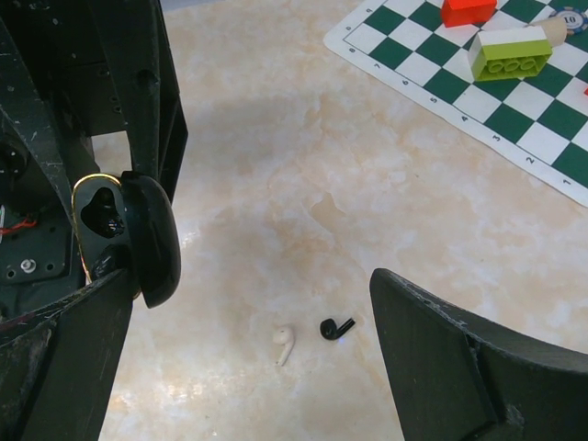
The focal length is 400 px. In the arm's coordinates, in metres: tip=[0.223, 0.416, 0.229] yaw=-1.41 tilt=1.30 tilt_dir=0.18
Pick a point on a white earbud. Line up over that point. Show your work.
White earbud: pixel (285, 334)
Going straight down, the gripper lands at: (274, 350)
Gap right in the image ≈ 0.010 m
Gap up in the image ≈ 0.012 m
Image right, in the arm's axes = (cos(yaw), sin(yaw)) = (cos(-1.41), sin(-1.41)) = (0.160, -0.987)
Image up, in the arm's axes = (-sin(yaw), cos(yaw)) = (0.987, 0.160)
Move = gap right · image right + gap up · image up = 0.010 · (0.160, -0.987) + 0.012 · (0.987, 0.160) = (0.013, -0.008) m
New position = tip + move = (0.223, 0.416) + (0.013, -0.008) = (0.236, 0.408) m
Distance to move = √(0.013² + (-0.008)²) = 0.015 m
Lined up before moving (within 0.02 m)? 0.015 < 0.02, so yes
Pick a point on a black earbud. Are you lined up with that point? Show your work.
Black earbud: pixel (333, 333)
Going straight down, the gripper lands at: (274, 350)
Gap right in the image ≈ 0.051 m
Gap up in the image ≈ 0.013 m
Image right, in the arm's axes = (cos(yaw), sin(yaw)) = (cos(-1.41), sin(-1.41)) = (0.160, -0.987)
Image up, in the arm's axes = (-sin(yaw), cos(yaw)) = (0.987, 0.160)
Move = gap right · image right + gap up · image up = 0.051 · (0.160, -0.987) + 0.013 · (0.987, 0.160) = (0.021, -0.048) m
New position = tip + move = (0.223, 0.416) + (0.021, -0.048) = (0.244, 0.368) m
Distance to move = √(0.021² + (-0.048)²) = 0.052 m
Lined up (within 0.02 m)? 0.052 ≥ 0.02, so no
